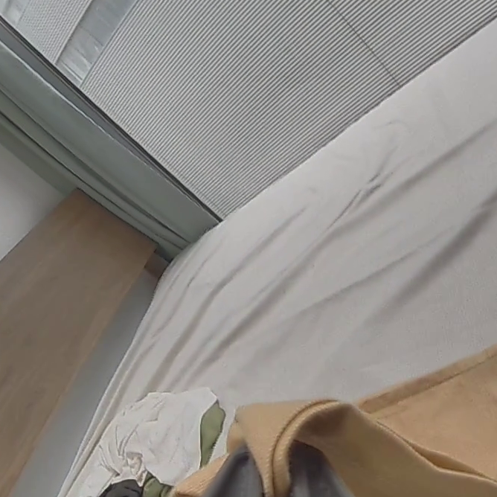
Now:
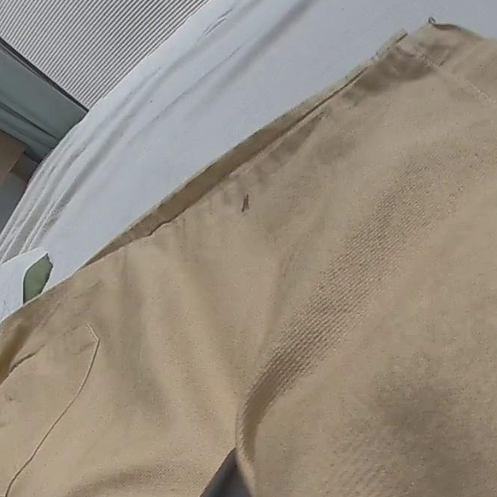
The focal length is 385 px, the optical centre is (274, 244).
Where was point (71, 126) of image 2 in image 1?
[202, 233]
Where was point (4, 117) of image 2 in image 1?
[139, 219]
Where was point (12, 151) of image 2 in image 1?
[144, 249]
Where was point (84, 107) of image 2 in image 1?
[212, 213]
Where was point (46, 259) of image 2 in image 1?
[218, 406]
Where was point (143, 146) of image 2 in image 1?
[318, 326]
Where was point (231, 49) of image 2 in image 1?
[397, 245]
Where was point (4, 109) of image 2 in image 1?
[140, 212]
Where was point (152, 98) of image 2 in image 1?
[313, 262]
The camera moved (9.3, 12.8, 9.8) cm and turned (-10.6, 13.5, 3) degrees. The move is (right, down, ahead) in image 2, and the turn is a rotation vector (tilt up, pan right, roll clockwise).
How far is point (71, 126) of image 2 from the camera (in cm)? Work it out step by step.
In image 1: (202, 233)
Lens distortion: too large to triangulate
Depth by eye ≈ 120.1 cm
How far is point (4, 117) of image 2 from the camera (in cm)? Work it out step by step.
In image 1: (139, 219)
Lens distortion: too large to triangulate
Depth by eye ≈ 110.3 cm
